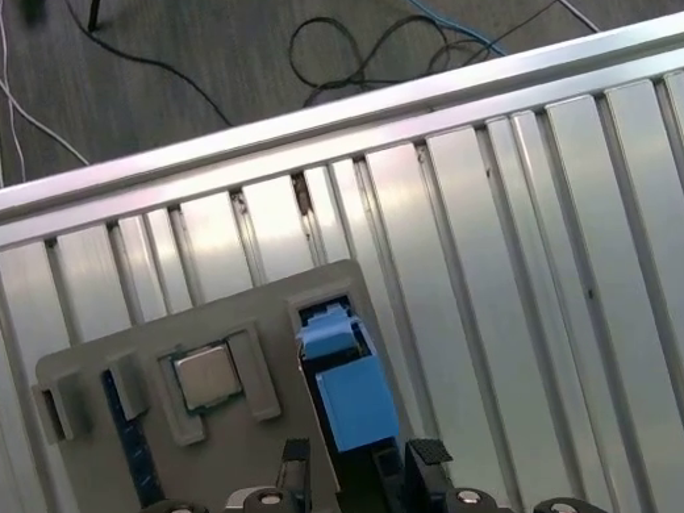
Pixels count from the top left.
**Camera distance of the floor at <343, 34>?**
119.3 cm

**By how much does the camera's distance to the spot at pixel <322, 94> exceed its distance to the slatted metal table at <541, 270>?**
85.3 cm

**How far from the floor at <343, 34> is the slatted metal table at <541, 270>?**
100.9 cm

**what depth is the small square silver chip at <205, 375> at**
30.3 cm

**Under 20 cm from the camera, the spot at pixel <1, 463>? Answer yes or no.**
no

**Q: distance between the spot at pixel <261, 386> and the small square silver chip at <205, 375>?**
3.3 cm

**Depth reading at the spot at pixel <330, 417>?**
16.4 cm

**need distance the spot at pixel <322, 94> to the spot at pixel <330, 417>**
110.6 cm

